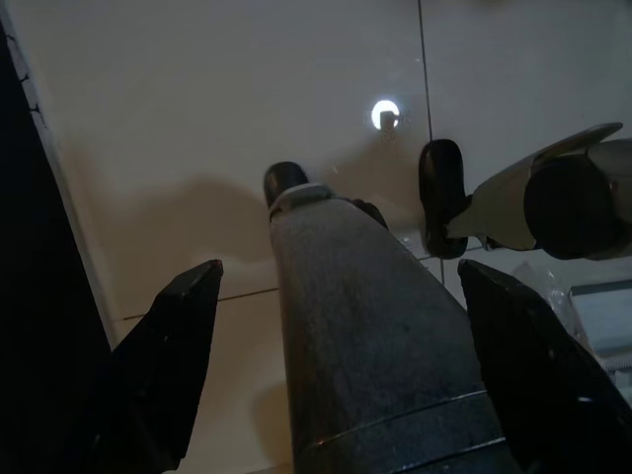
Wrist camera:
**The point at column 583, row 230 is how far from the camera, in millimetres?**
It's about 277 millimetres away.

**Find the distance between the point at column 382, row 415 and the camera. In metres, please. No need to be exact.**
About 0.10 metres.

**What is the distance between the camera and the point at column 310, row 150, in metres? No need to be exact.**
Estimated at 0.59 metres.

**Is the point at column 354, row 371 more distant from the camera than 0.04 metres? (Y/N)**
Y

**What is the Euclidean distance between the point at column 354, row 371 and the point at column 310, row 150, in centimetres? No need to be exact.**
About 51 centimetres.

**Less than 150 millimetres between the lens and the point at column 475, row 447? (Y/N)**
Y

